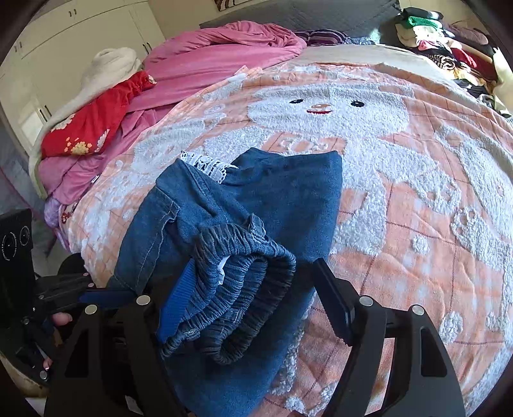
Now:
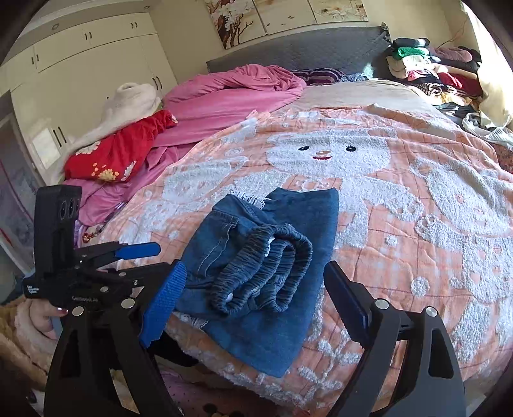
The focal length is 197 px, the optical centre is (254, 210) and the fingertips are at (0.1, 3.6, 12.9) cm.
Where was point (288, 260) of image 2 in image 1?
[253, 276]
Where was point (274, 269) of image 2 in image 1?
[228, 303]
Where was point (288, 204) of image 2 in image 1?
[261, 175]
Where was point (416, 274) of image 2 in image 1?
[449, 307]
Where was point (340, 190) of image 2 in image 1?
[343, 155]
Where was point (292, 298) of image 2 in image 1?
[250, 344]
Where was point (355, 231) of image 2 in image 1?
[366, 224]
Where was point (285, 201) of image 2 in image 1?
[258, 170]
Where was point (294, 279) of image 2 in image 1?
[258, 316]
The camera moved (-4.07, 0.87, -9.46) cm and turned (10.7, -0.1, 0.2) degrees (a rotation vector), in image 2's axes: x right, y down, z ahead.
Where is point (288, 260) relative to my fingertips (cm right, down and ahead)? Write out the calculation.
Match in image 1: (253, 276)
Lens distortion: small
With the camera's turn undone = (253, 276) rotated by (-10.7, 0.1, -0.2) degrees = (254, 320)
Parallax in y = 320 − 260 = 60 px
Pixels from centre = 320 − 210 = 110 px
Depth = (focal length × move down − pixels from centre × move ahead) / parallax = (197 × 0.87 − 110 × (-9.46)) / 60 = (171.39 − (-1040.6)) / 60 = 1211.99 / 60 = 20.2 cm
Right of the camera ≈ 3.5 cm
Down from the camera ≈ 5.3 cm
From the fingertips = (right, down, depth) − fingertips = (3.5, 5.3, 20.2) − (0.1, 3.6, 12.9) = (3.4, 1.7, 7.3) cm
Would the fingertips close on that exact spot? no
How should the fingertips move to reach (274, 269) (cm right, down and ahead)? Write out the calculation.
Match in image 1: (228, 303)
Lens distortion: small
With the camera's turn undone = (228, 303) rotated by (-10.7, 0.1, -0.2) degrees = (226, 353)
Parallax in y = 353 − 269 = 84 px
Pixels from centre = 353 − 210 = 143 px
Depth = (focal length × move down − pixels from centre × move ahead) / parallax = (197 × 0.87 − 143 × (-9.46)) / 84 = (171.39 − (-1352.78)) / 84 = 1524.17 / 84 = 18.1 cm
Right of the camera = (x − centre x) × depth / focal length = (274 − 254) × 18.1 / 197 = 1.8 cm
Down from the camera = (y − centre y) × depth / focal length = (269 − 210) × 18.1 / 197 = 5.4 cm
From the fingertips = (right, down, depth) − fingertips = (1.8, 5.4, 18.1) − (0.1, 3.6, 12.9) = (1.7, 1.8, 5.2) cm
Would the fingertips close on that exact spot? no
